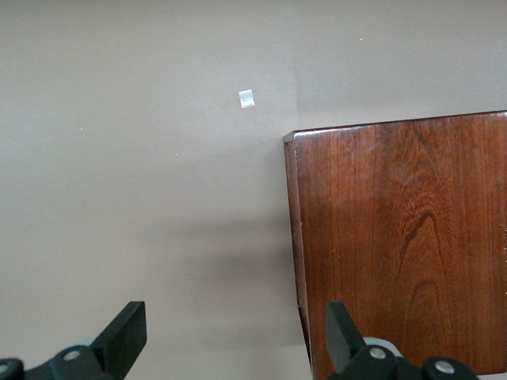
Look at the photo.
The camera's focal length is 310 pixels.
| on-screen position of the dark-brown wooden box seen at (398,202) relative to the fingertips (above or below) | Above |
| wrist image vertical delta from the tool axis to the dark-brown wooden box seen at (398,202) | Up: 3.3 cm |
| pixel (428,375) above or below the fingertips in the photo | Below |
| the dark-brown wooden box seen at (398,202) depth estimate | 37.2 cm |
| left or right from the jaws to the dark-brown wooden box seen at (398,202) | Right |
